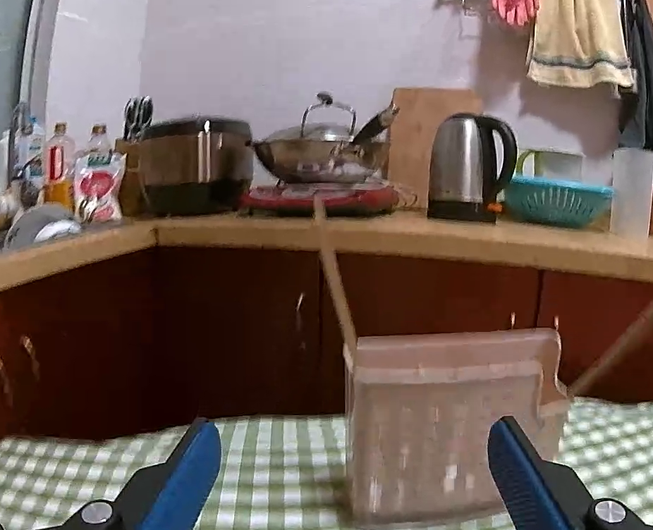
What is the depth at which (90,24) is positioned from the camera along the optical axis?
116.8cm

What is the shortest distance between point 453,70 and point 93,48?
1174 millimetres

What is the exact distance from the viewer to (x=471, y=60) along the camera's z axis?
3.630 ft

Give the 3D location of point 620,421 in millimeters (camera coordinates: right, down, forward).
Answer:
(367, 187, 428)

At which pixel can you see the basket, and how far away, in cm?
[444, 421], 27.9 cm

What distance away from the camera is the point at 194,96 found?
4.588ft

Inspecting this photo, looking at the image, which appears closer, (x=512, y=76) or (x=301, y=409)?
(x=301, y=409)

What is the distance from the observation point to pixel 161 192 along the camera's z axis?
941 millimetres

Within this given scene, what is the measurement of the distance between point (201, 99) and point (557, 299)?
50.31 inches

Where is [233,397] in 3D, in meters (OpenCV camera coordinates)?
(-0.196, 0.269, 0.856)

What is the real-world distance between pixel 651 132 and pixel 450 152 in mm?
618

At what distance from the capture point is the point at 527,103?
3.538ft

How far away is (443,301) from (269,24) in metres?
1.11

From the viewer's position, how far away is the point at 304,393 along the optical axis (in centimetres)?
80.0

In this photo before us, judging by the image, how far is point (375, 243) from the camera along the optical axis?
0.70 metres

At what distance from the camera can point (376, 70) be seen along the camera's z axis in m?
1.20

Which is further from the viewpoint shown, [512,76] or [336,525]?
[512,76]

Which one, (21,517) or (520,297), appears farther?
(520,297)
